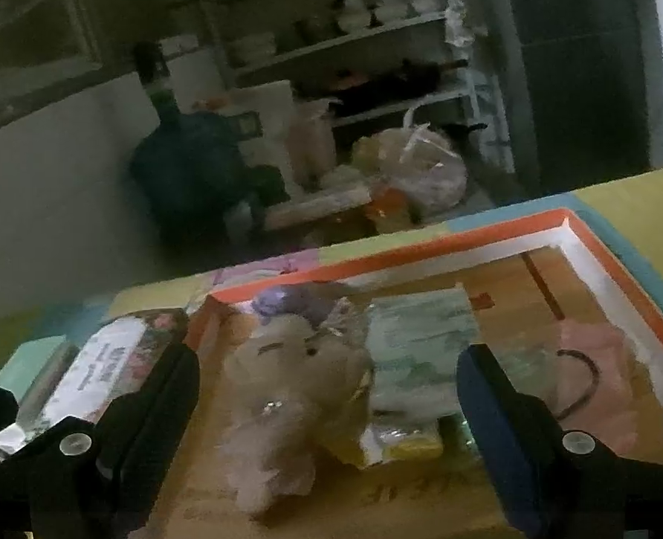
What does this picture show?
It shows a gripper's view of a plush toy and assorted small items in an open cardboard box, with a dim, cluttered room behind.
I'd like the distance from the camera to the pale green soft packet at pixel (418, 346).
0.21 m
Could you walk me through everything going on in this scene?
A black two-fingered gripper reaches over a shallow cardboard box with an orange rim, which holds a pale plush toy, a pale green packet and other small items. The box rests on a colorful patterned surface, with more packets off to the left. In the dim background there are shelves, bags and a large dark bluish bottle-shaped container.
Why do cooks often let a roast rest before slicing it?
Resting helps the meat hold on to its juices when it is cut.
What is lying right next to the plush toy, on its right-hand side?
A pale green packet is lying to the right of the plush toy.
